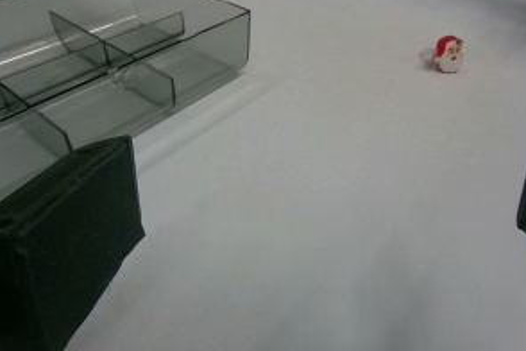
**Quick check: width of the small round Santa-face trinket (millimetres)? Number only.**
21

**What's the camera depth reading for the small round Santa-face trinket (millimetres)? Number only.**
276

